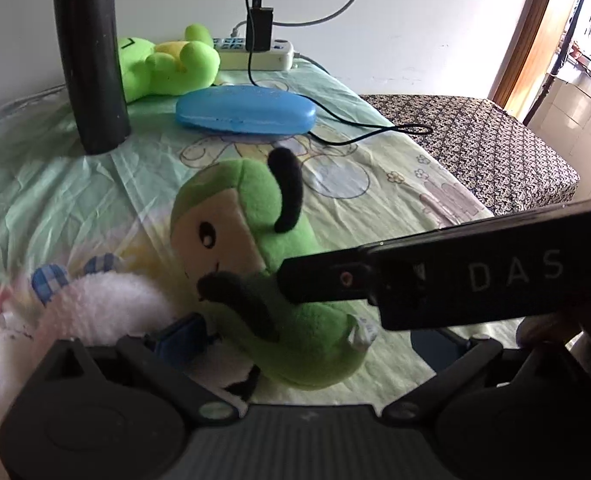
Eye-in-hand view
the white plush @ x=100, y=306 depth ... 0.11 m
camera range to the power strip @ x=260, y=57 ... 0.42 m
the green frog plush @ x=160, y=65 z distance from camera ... 0.30 m
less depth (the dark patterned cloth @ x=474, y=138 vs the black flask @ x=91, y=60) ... the black flask
